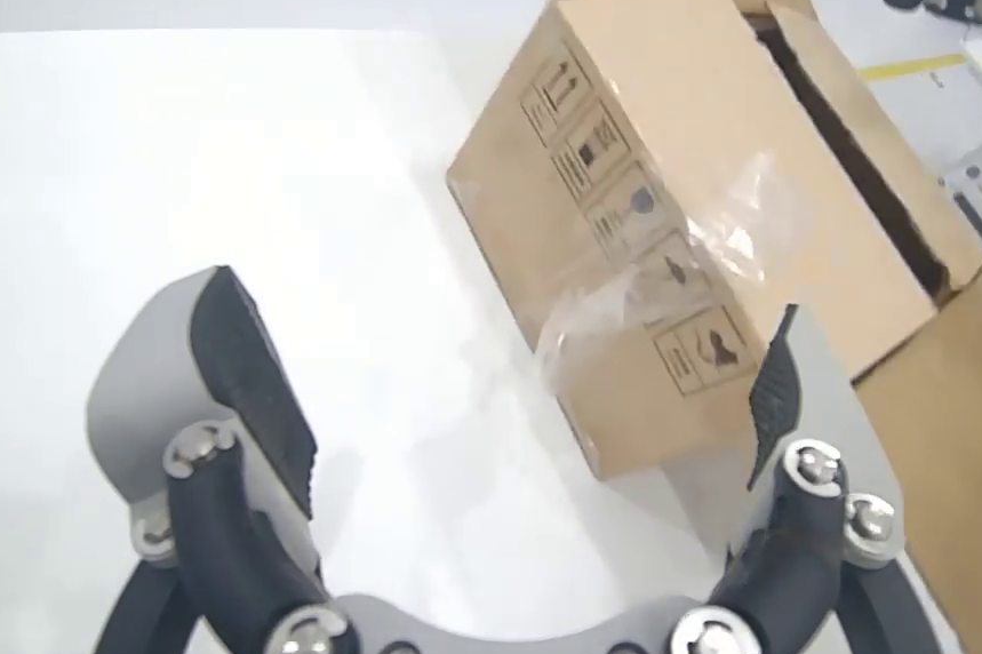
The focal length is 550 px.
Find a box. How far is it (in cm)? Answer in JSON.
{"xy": [677, 165], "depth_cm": 25.2}
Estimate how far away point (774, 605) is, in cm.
6.4
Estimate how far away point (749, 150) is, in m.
0.269
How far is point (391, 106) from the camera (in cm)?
40.9
